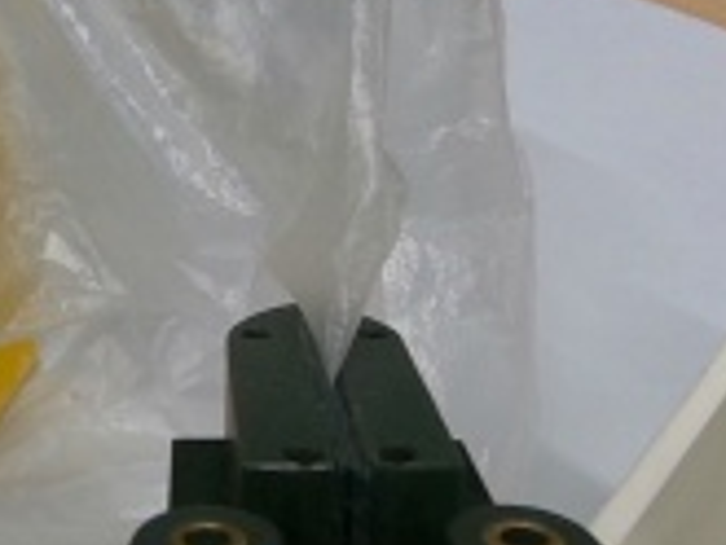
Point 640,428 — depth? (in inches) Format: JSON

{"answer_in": 10.2}

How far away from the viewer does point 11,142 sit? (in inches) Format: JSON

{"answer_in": 7.2}

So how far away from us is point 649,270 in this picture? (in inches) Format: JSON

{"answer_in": 12.0}

